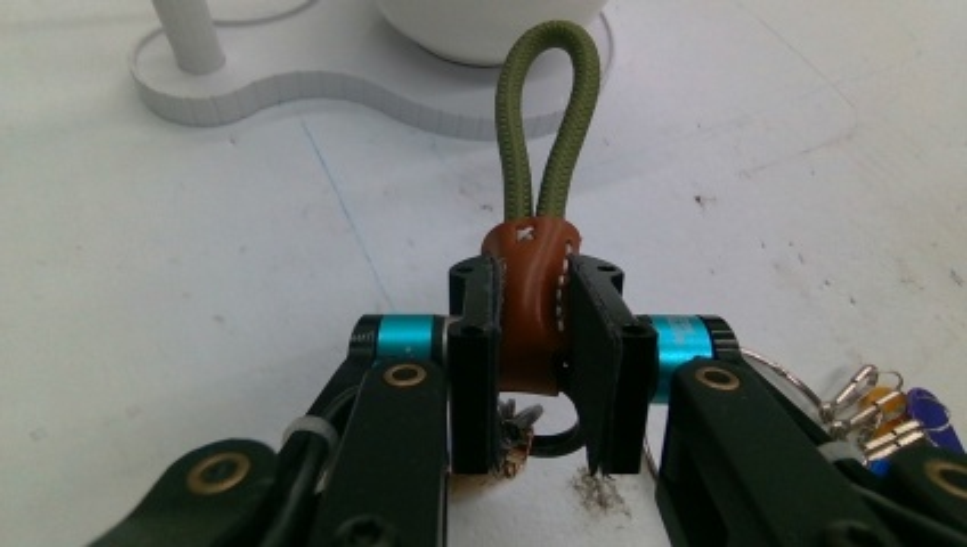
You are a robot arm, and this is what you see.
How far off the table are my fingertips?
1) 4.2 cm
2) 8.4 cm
2)

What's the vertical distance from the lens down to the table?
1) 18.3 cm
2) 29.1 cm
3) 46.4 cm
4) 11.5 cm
1)

